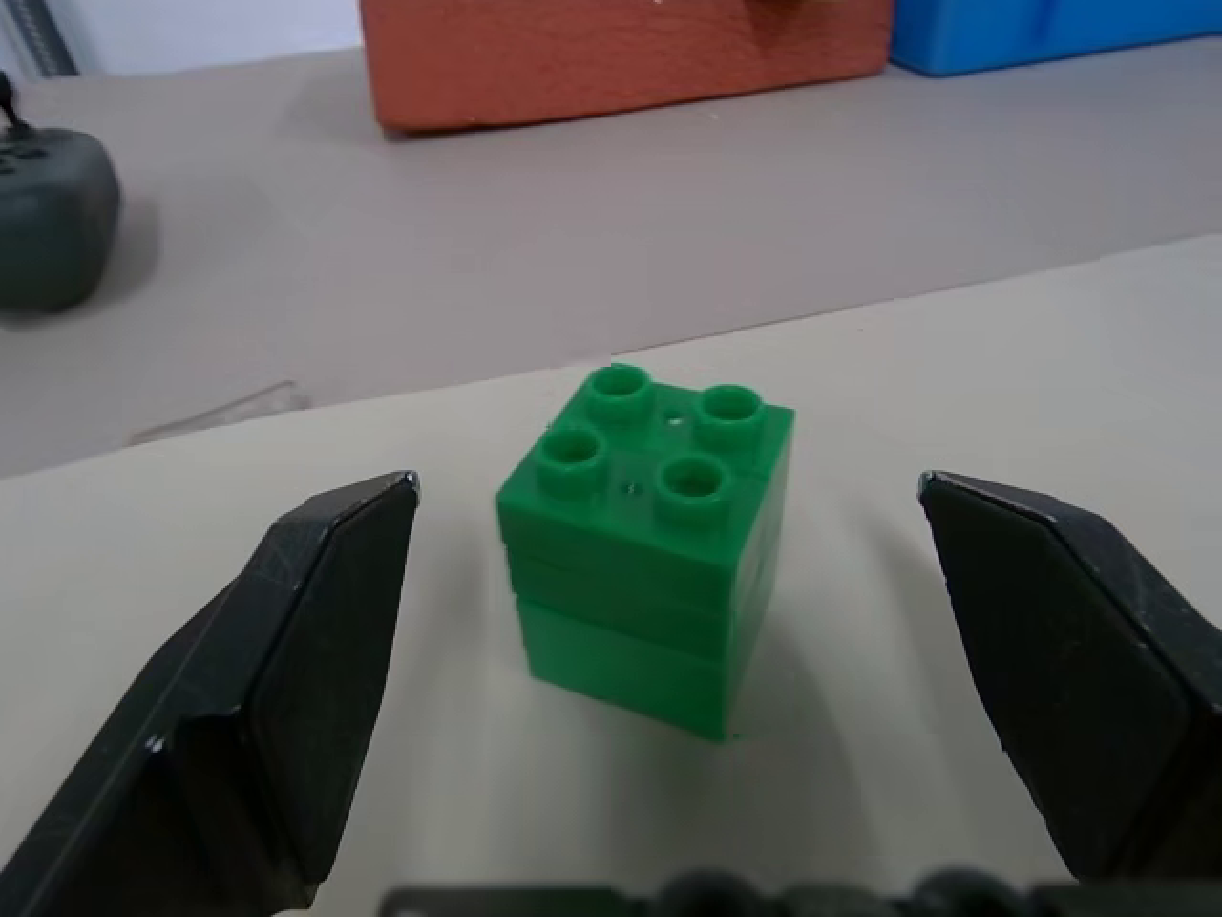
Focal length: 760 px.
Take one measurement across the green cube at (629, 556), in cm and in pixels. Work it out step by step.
Actual size ≈ 4.7 cm
Opposite edges: (587, 694), (682, 388)
Size in the image = √((682 - 587)² + (694 - 388)²) = 320 px
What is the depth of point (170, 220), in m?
0.281
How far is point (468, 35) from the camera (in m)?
0.303
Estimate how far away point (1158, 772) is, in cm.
6.0
